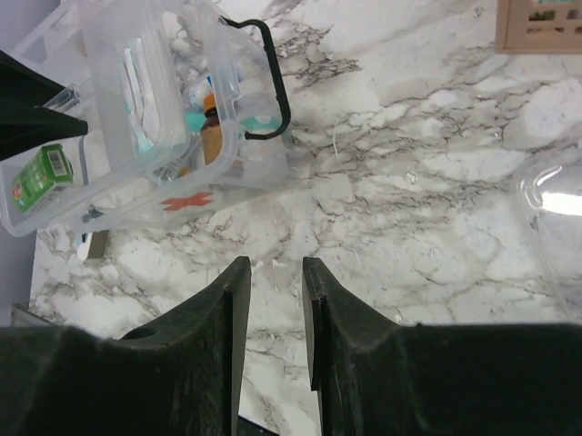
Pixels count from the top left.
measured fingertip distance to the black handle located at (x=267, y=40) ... 23 centimetres.
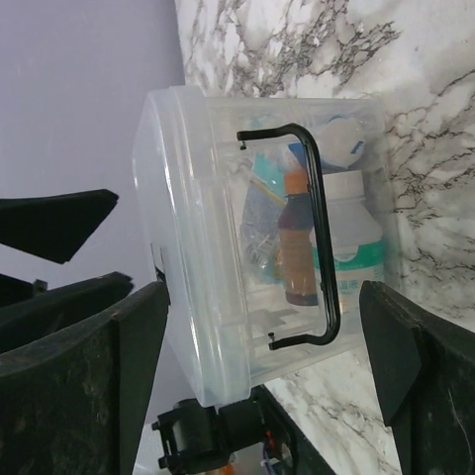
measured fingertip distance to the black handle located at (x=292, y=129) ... 8 centimetres.
